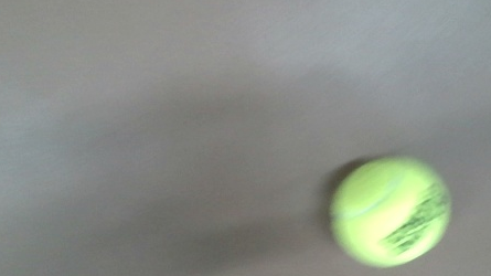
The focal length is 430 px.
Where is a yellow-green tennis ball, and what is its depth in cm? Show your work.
Location: (391, 207)
Edge pixels: (390, 158), (390, 266)
Size in the image = 266 - 158 = 108 px
Physical size ≈ 6.9 cm
Distance = focal length × physical size / size in the image = 430 × 6.9 / 108 = 27.5 cm
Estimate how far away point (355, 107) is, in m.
0.297
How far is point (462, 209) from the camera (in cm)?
30.9
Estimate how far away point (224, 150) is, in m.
0.306
